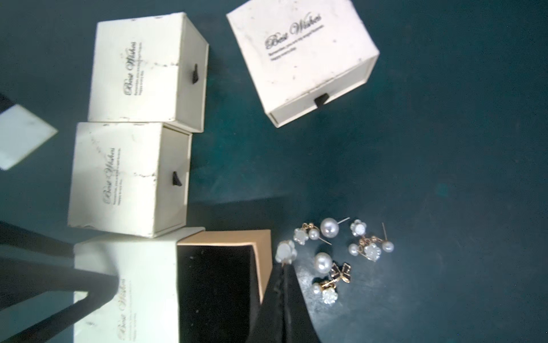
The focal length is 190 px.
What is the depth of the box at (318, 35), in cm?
12.2
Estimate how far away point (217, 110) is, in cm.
17.9
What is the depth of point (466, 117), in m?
0.14
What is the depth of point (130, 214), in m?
0.14
